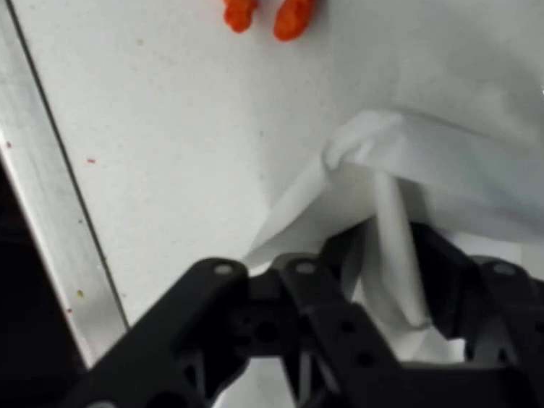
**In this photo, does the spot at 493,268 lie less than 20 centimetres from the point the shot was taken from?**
yes

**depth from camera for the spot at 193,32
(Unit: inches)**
5.7 inches

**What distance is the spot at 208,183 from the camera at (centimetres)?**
16.0 centimetres

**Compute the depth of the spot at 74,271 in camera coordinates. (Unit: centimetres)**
16.7 centimetres

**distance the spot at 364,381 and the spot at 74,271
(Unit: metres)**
0.114 metres

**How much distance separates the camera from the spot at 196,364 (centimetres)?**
11.0 centimetres

